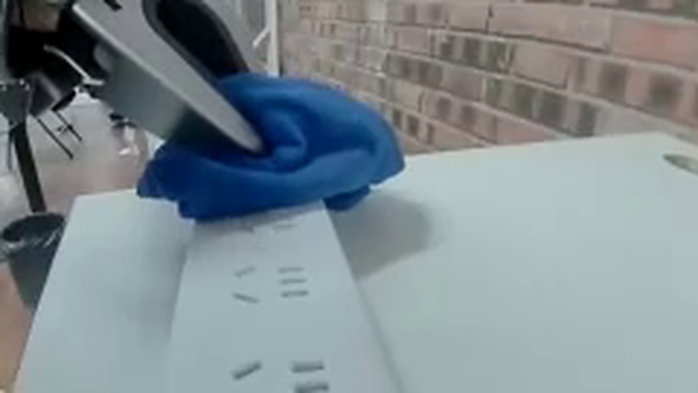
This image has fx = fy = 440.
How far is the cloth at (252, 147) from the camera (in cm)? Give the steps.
Actual span: about 10.9 cm
Endpoints: (161, 147), (399, 147)
Span in pixels = 399 - 161 = 238 px
Depth = focal length * actual span / span in pixels = 440 * 10.9 / 238 = 20.2 cm
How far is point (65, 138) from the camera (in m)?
3.13
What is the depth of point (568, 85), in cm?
54.9
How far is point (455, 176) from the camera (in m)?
0.30
